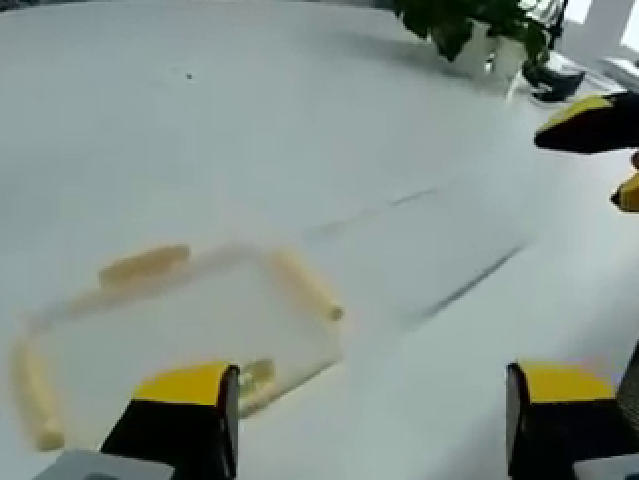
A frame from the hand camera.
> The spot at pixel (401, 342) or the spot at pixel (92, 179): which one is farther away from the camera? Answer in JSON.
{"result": "spot at pixel (92, 179)"}
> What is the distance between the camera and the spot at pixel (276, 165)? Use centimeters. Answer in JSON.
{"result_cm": 40.2}
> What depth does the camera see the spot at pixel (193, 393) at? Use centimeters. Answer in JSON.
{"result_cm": 9.5}
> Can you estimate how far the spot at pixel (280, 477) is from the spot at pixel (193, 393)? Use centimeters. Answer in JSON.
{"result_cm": 12.2}
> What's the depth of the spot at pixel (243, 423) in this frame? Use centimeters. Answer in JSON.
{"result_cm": 20.6}
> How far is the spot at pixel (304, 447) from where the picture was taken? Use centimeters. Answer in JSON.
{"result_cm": 20.1}
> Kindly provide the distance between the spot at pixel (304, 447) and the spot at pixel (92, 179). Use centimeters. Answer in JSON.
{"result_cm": 27.5}
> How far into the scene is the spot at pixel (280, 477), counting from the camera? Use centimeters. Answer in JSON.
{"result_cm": 18.6}
